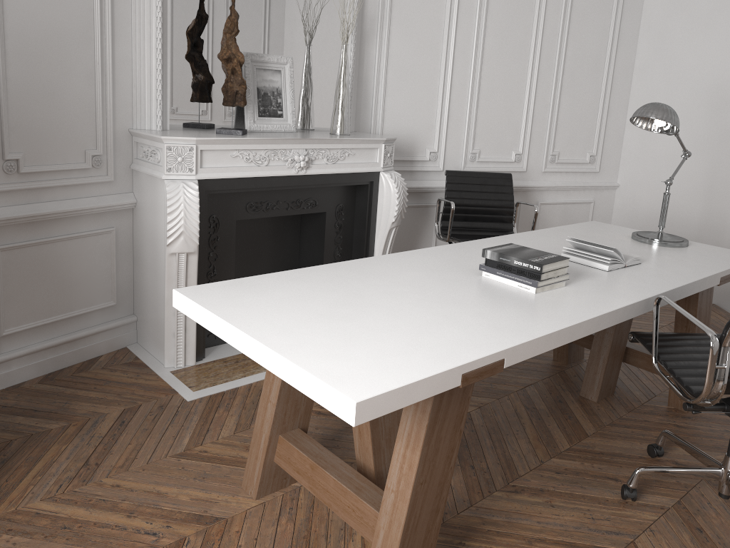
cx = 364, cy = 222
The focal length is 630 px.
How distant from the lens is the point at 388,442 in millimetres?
2075

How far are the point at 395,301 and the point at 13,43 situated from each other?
1.96 metres

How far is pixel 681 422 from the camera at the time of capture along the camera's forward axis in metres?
2.93

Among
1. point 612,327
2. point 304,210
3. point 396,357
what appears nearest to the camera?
point 396,357

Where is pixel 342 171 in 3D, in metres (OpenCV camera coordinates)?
(-0.13, -0.29, 3.59)

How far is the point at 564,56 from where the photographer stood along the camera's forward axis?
4.78m

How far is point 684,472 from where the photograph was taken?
7.44ft

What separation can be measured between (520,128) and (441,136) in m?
0.70

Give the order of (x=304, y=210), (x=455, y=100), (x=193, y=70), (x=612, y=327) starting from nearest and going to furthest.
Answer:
(x=612, y=327) < (x=193, y=70) < (x=304, y=210) < (x=455, y=100)

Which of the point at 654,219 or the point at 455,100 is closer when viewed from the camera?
the point at 455,100

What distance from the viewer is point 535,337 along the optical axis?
180 cm

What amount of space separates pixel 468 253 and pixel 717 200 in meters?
2.99

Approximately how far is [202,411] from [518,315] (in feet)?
4.94

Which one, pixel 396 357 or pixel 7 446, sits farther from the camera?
pixel 7 446

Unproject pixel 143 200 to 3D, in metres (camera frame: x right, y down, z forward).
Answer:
(-1.11, -0.11, 3.16)

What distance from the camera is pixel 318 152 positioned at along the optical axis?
3477 mm

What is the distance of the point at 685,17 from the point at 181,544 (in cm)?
486

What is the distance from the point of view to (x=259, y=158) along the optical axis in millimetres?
3241

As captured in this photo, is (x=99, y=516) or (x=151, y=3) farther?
(x=151, y=3)

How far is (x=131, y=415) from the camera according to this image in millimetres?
2667

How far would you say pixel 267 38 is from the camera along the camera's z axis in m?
3.55

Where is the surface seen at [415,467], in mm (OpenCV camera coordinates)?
(136, 651, 1682)

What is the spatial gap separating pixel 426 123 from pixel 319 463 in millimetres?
2830
